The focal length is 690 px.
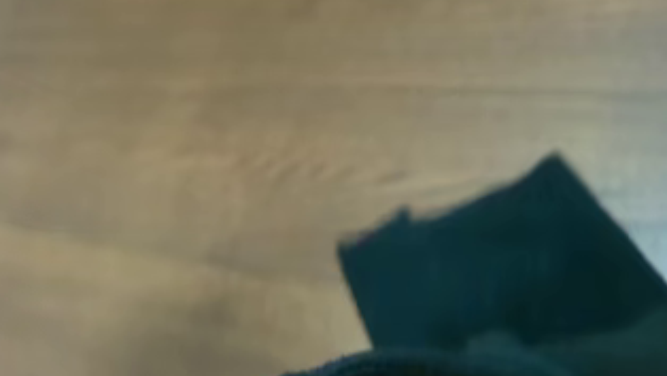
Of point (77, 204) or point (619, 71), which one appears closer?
point (619, 71)

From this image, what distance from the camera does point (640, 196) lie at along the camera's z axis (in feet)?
1.81

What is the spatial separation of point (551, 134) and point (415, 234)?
0.15 meters

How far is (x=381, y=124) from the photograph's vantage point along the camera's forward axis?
2.206 ft

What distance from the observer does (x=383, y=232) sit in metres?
0.63

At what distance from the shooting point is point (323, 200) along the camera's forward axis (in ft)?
2.18

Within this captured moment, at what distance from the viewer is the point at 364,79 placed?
0.70 metres

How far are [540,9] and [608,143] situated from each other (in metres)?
0.15

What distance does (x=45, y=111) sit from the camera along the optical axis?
2.895 ft

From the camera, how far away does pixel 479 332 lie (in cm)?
55.9

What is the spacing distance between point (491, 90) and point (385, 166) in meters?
0.12

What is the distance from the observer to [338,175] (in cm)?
67.1

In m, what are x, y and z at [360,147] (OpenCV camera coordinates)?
(0.025, -0.040, 0.673)

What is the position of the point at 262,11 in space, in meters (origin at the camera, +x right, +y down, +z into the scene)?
(-0.083, -0.205, 0.795)

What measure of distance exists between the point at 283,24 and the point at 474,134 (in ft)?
0.89

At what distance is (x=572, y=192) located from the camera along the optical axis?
1.882ft

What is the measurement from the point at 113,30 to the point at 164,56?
109 mm

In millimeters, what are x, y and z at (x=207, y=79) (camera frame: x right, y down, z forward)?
(-146, -125, 789)

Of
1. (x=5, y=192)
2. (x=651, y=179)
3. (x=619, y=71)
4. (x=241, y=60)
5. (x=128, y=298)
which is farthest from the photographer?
(x=5, y=192)

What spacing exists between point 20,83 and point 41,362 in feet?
1.32

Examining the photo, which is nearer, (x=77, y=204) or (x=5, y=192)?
(x=77, y=204)

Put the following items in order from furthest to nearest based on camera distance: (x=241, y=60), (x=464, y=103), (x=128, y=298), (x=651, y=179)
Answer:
1. (x=241, y=60)
2. (x=128, y=298)
3. (x=464, y=103)
4. (x=651, y=179)

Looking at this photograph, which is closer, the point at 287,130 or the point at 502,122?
the point at 502,122
